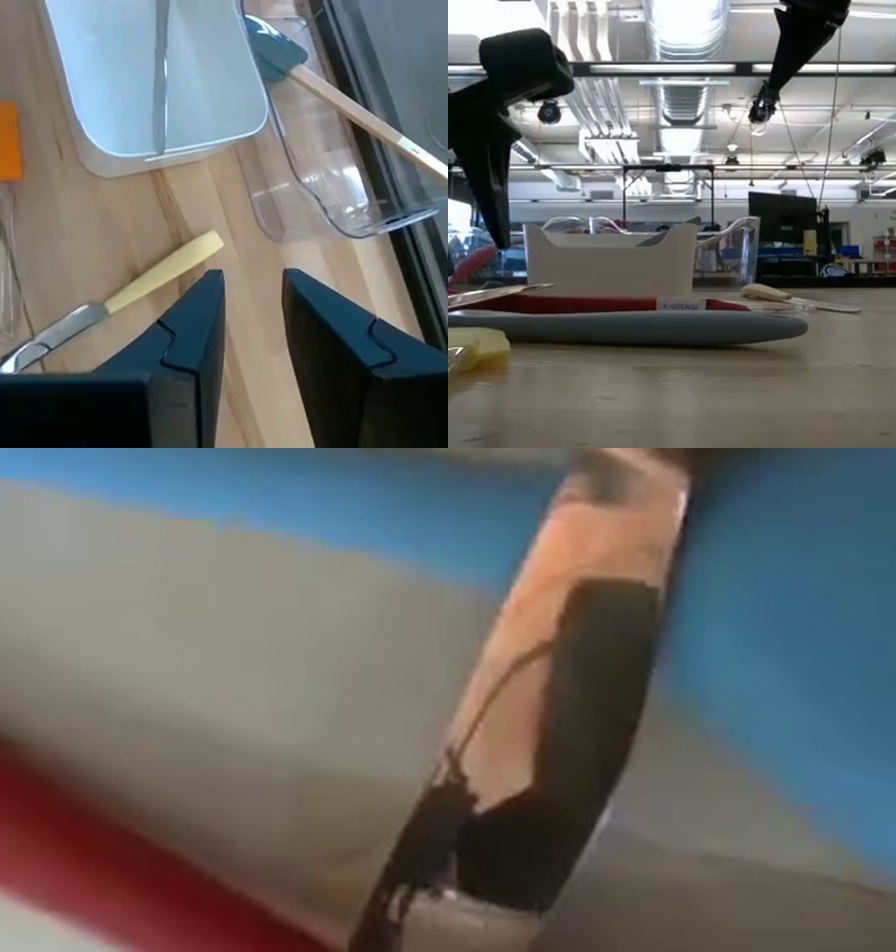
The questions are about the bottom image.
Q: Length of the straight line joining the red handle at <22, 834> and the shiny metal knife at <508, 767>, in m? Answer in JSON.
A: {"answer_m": 0.08}
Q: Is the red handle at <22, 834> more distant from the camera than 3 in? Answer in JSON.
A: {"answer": true}
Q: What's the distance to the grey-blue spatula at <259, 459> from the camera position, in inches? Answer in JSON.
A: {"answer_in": 5}
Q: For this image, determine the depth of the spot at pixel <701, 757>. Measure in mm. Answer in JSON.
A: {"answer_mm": 129}
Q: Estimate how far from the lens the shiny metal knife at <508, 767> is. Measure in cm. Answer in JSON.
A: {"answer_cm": 11}
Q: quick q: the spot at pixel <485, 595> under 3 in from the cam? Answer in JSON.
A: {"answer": false}
